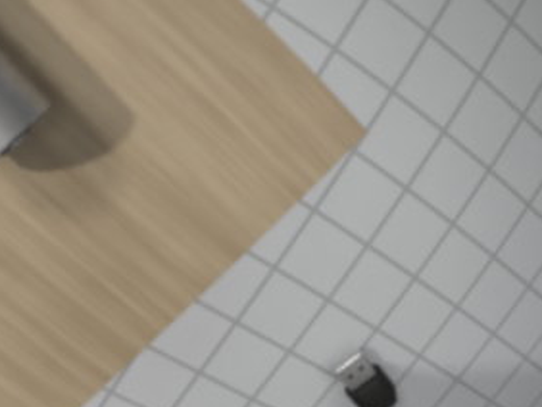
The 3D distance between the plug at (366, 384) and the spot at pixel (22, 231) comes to fourteen centimetres.
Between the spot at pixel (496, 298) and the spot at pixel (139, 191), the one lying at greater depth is the spot at pixel (496, 298).
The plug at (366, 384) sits twenty-two centimetres from the camera.
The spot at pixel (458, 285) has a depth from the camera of twenty-three centimetres.
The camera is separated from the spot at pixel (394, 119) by twenty centimetres.
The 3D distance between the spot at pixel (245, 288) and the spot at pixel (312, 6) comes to ten centimetres.
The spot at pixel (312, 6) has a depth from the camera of nineteen centimetres.
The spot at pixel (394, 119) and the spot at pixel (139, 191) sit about nine centimetres from each other.
